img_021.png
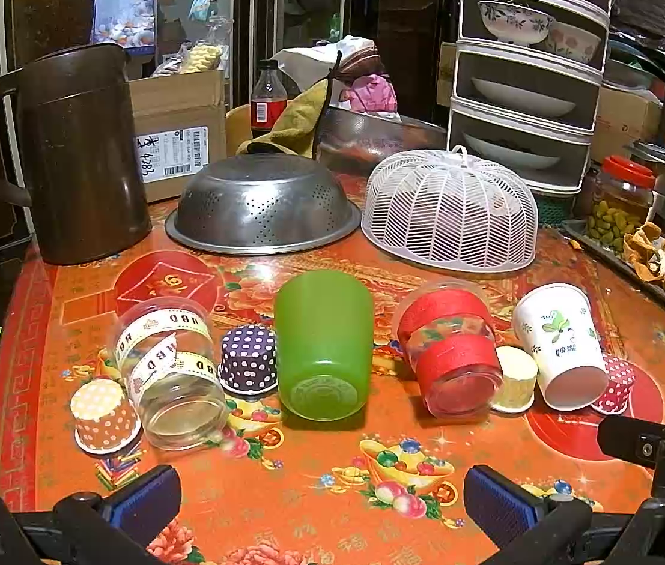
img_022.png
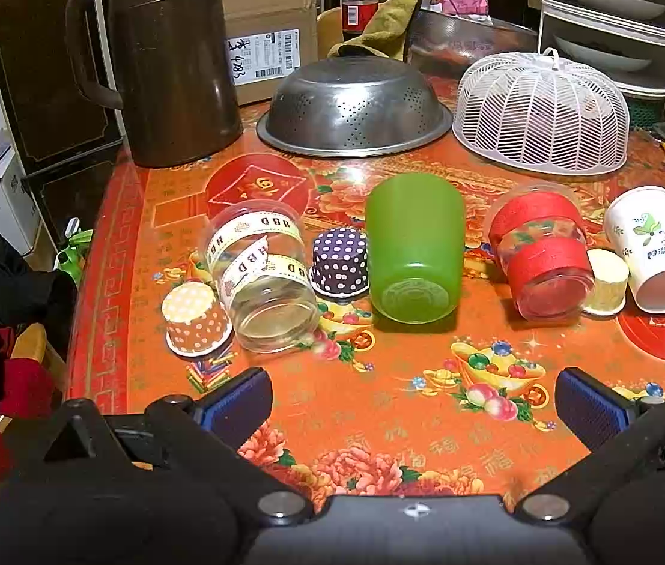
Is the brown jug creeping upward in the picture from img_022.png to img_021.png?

no

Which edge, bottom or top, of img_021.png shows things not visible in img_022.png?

top

